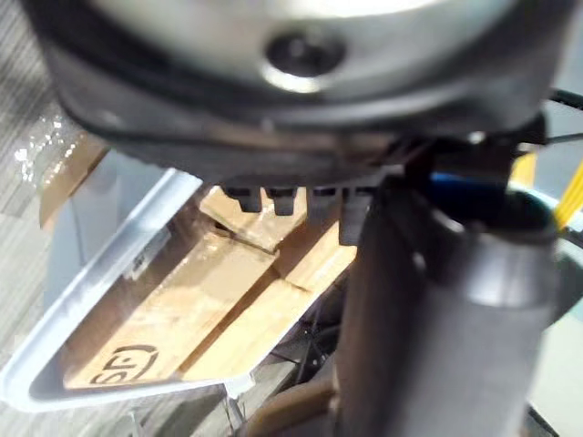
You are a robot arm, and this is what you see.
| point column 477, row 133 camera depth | 4.6 centimeters |
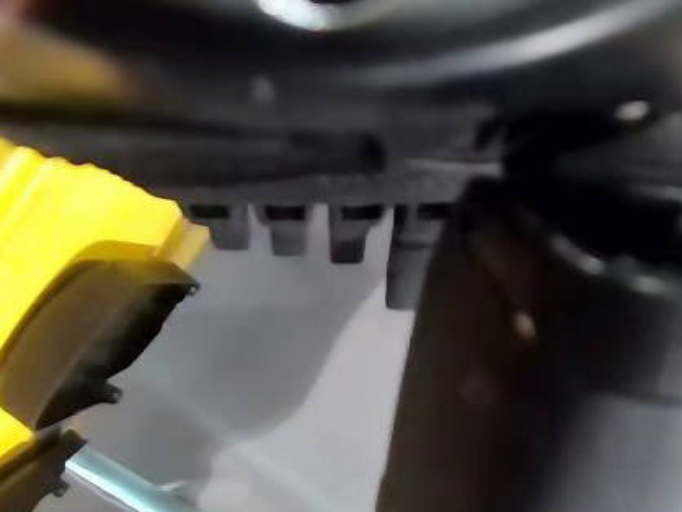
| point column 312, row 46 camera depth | 4.7 centimeters |
